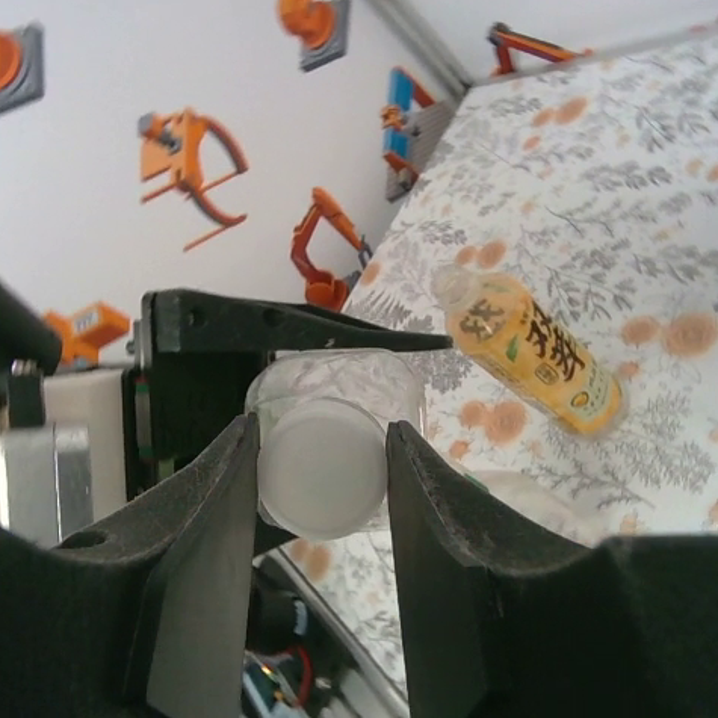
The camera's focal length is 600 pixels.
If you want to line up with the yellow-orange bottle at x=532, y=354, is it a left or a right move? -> Pretty sure it's right.
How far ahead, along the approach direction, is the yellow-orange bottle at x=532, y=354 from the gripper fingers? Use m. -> About 0.183 metres.
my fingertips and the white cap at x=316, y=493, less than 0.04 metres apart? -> Yes
